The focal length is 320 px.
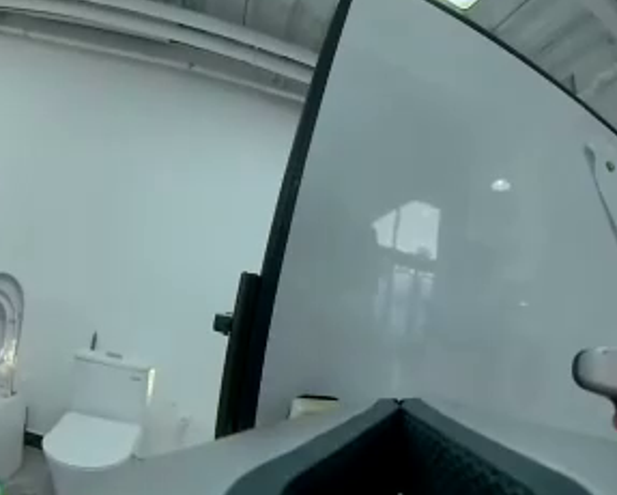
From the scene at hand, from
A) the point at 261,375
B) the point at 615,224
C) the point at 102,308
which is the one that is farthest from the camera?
the point at 102,308

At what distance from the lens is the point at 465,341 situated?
0.410m

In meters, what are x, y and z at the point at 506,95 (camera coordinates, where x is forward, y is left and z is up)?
(0.497, -0.363, 0.291)

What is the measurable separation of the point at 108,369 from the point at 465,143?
1828 millimetres

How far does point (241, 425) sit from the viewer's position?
0.326 metres

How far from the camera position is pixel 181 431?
1.888 meters

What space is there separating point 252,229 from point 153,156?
803 millimetres

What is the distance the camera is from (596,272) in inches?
19.75

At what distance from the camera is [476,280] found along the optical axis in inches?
16.81

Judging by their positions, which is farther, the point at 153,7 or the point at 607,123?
the point at 153,7

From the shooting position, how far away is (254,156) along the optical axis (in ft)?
7.147

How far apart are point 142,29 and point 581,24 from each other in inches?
102.57

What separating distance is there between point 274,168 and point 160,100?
922mm

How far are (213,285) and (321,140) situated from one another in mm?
1795

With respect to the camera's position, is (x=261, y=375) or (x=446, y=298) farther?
(x=446, y=298)

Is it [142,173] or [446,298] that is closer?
[446,298]

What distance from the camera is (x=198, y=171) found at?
209.4cm

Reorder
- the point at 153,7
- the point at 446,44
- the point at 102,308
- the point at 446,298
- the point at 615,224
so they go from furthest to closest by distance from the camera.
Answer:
the point at 102,308 → the point at 153,7 → the point at 615,224 → the point at 446,44 → the point at 446,298

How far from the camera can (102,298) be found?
1904mm

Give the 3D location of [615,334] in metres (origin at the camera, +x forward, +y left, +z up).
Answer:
(0.499, -0.655, -0.207)

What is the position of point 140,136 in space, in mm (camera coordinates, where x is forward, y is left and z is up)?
(2040, 1122, 704)

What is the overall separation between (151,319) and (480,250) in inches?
78.18

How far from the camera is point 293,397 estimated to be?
0.350 metres
